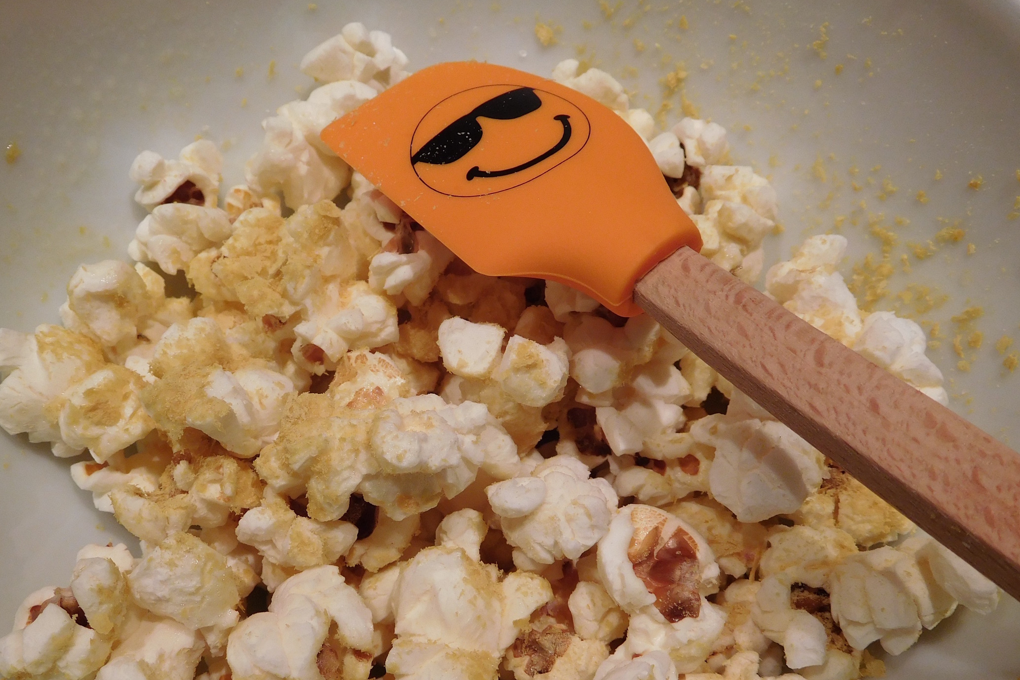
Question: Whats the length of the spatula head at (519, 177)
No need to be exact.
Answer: 7 cm.

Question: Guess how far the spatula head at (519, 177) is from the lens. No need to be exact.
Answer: 18 cm.

